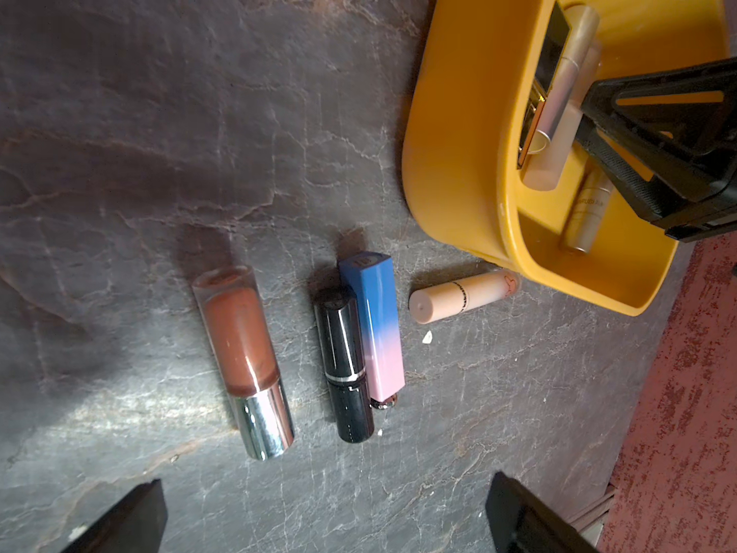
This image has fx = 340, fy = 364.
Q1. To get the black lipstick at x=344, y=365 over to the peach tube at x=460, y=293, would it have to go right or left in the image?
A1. right

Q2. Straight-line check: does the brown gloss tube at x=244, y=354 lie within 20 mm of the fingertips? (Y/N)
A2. N

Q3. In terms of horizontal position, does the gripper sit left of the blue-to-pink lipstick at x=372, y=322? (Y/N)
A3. Y

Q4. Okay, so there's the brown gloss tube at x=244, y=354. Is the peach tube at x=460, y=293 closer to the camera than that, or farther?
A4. farther

